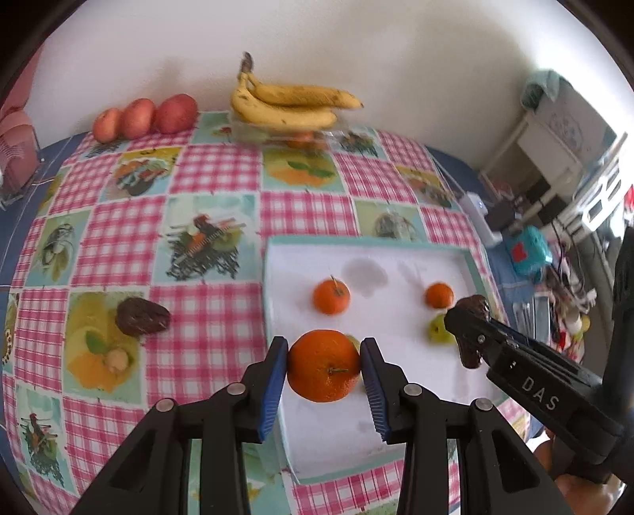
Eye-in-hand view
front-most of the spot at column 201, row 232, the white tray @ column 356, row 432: The white tray @ column 356, row 432.
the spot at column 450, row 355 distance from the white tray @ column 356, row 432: 6 inches.
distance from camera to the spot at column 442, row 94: 15 inches.
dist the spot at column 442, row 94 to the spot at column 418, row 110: 3 inches.
